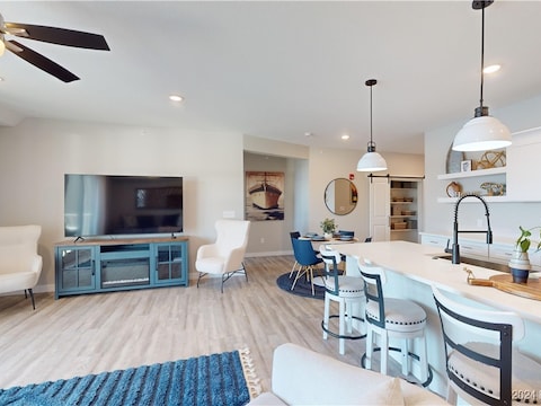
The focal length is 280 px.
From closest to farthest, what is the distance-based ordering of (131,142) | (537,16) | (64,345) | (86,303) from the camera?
(537,16)
(64,345)
(86,303)
(131,142)

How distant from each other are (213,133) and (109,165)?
1697mm

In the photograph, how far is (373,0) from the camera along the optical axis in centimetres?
164

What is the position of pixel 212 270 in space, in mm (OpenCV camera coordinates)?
(-837, 986, 4163)

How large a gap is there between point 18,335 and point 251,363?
2396 mm

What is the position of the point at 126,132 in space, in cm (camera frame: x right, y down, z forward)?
(-228, -113, 461)

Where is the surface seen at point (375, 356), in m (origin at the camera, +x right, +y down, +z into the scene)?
(0.89, 1.29, 2.30)

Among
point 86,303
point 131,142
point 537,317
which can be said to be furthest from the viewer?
point 131,142

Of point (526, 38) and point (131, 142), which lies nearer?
point (526, 38)

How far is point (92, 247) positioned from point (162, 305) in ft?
4.51

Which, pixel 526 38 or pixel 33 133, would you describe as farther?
pixel 33 133

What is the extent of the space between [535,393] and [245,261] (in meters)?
5.57

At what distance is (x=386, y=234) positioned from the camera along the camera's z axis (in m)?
6.63

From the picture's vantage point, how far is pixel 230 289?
4.27m

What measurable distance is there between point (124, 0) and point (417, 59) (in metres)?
2.20

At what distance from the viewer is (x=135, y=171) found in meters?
4.65

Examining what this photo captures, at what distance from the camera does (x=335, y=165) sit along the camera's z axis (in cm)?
643

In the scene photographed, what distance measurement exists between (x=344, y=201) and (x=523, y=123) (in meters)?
3.61

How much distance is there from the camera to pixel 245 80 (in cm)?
279

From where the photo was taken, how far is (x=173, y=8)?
5.85 feet

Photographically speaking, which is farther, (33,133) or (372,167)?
(33,133)

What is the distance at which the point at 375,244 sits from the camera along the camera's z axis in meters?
2.80

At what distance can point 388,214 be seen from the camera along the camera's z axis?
21.8ft
